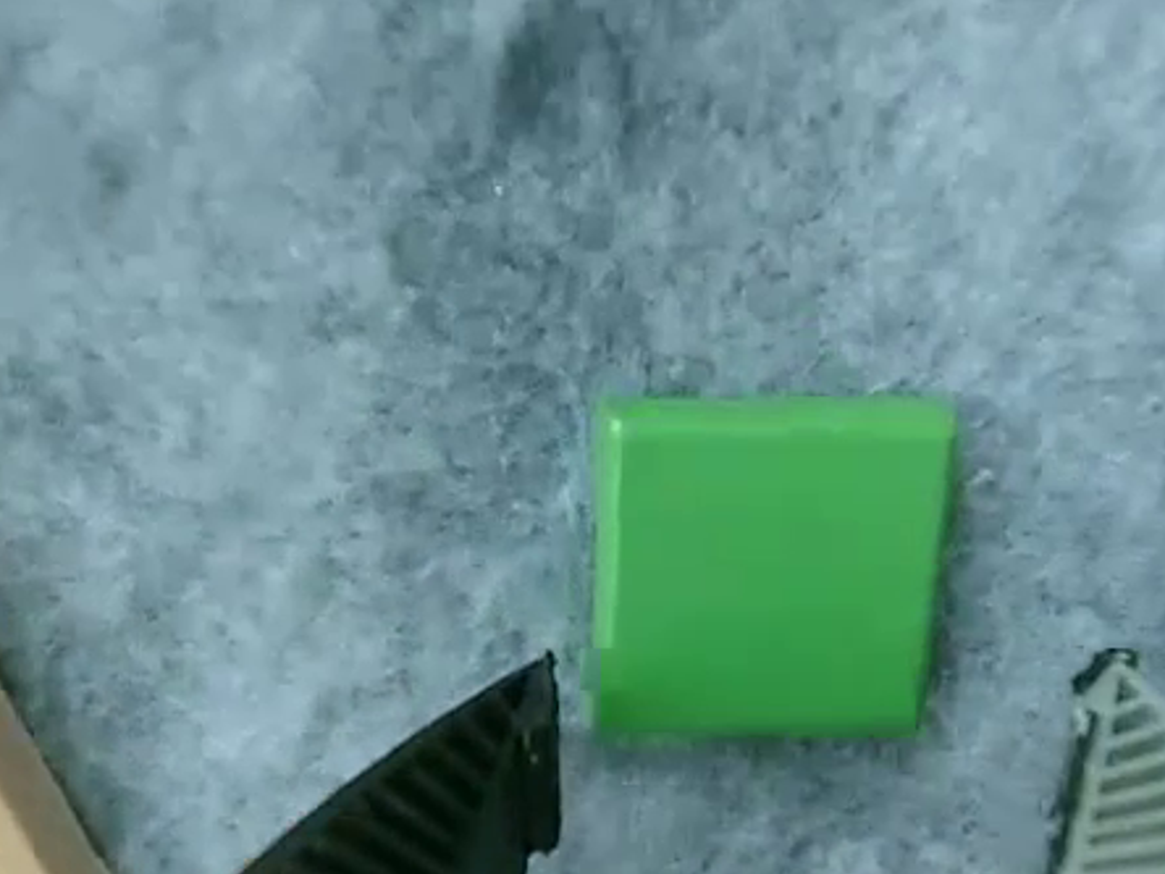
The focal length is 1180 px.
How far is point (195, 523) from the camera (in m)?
0.13
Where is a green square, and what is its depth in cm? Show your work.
Pixel: (770, 528)
Endpoints: (599, 568), (938, 568)
Span in pixels = 938 - 599 = 339 px
Real span ~ 3.4 cm
Depth = focal length * real span / span in pixels = 1180 * 3.4 / 339 = 11.8 cm
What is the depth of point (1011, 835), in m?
0.14
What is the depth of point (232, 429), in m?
0.13
